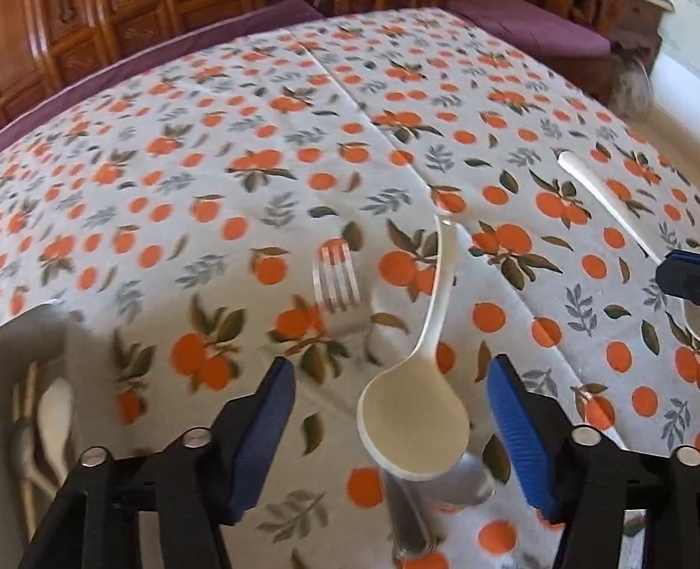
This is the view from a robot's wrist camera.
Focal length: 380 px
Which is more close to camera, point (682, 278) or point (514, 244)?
point (682, 278)

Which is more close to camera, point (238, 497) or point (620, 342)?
point (238, 497)

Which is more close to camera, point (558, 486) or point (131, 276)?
point (558, 486)

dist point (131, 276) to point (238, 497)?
23.0 centimeters

